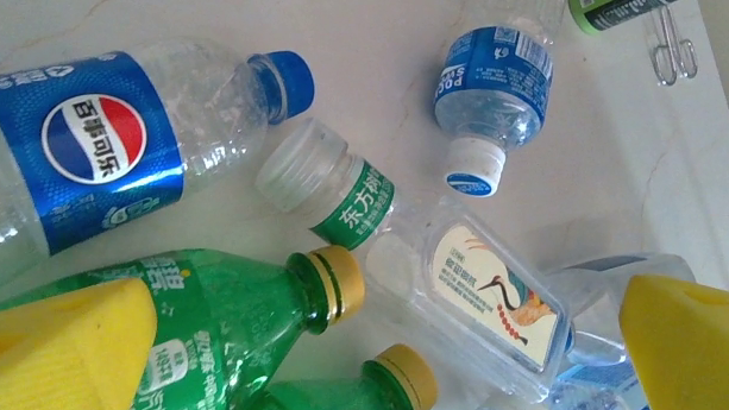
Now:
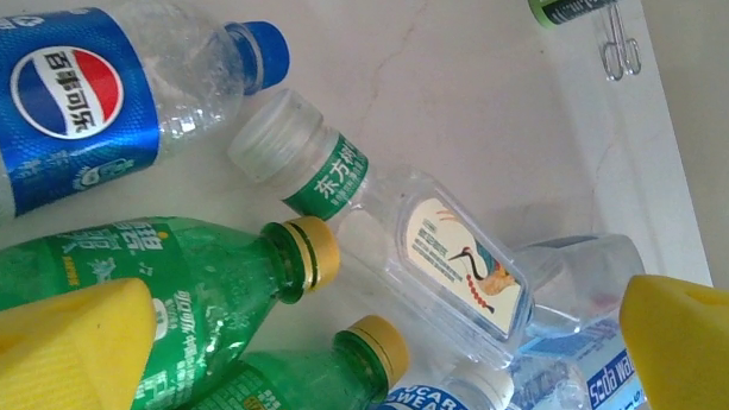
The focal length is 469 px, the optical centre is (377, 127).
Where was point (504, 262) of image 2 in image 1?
[539, 290]
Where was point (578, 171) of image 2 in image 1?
[626, 184]
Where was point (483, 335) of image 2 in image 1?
[516, 368]
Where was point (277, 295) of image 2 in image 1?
[303, 325]
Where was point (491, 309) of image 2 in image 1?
[524, 340]
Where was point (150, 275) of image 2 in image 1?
[171, 315]
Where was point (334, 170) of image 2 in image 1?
[359, 200]
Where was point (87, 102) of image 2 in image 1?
[112, 147]
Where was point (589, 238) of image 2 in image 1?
[635, 259]
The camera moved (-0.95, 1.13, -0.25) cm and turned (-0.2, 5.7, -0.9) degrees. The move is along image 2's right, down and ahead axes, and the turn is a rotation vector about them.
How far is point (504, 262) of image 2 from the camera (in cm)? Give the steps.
Match in image 1: (539, 290)
Lens distortion: small
With the camera's turn undone = (539, 290) rotated by (0.2, -5.7, 0.9) degrees = (486, 286)
Shift in y = 286 - 262 = 24 px
Pixels from centre = 286 - 127 = 159 px
Depth = (focal length * move down - pixels from centre * move ahead) / shift = (469 * 1.13 - 159 * (-0.25)) / 24 = (529.97 - (-39.75)) / 24 = 569.72 / 24 = 23.7 cm
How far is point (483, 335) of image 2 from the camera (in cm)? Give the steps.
Match in image 1: (516, 368)
Lens distortion: small
With the camera's turn undone = (516, 368) rotated by (0.2, -5.7, 0.9) degrees = (463, 362)
Shift in y = 362 - 335 = 27 px
Pixels from centre = 362 - 127 = 235 px
Depth = (focal length * move down - pixels from centre * move ahead) / shift = (469 * 1.13 - 235 * (-0.25)) / 27 = (529.97 - (-58.75)) / 27 = 588.72 / 27 = 21.8 cm
